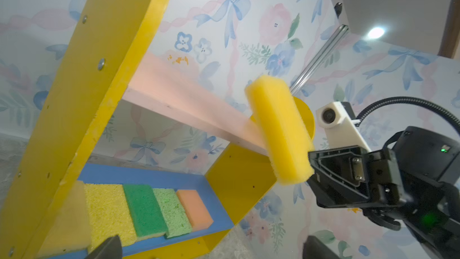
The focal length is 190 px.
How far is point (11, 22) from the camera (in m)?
0.415
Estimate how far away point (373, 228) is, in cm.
63.9
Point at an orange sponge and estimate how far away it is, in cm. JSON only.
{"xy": [198, 214], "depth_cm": 47.8}
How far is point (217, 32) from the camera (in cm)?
64.1
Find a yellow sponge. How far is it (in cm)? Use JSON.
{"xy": [277, 115], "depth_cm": 20.3}
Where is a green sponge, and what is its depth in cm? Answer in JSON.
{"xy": [175, 218], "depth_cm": 43.2}
